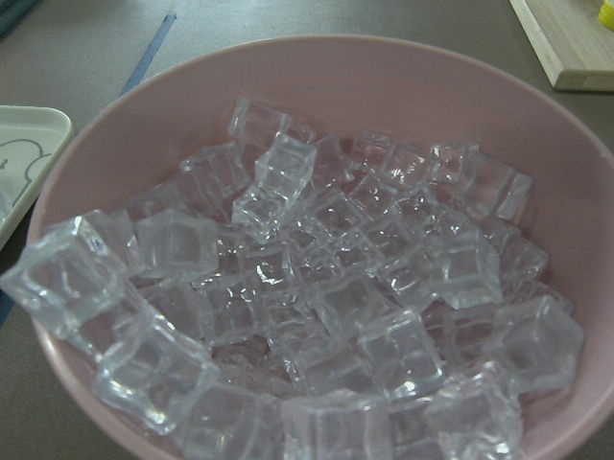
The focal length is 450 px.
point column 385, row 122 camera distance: 23.5 centimeters
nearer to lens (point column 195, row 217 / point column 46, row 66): point column 195, row 217
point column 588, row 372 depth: 13.1 centimeters
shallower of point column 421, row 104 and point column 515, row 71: point column 421, row 104
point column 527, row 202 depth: 19.5 centimeters
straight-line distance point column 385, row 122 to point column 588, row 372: 15.0 centimeters
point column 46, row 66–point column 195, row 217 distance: 28.6 centimeters
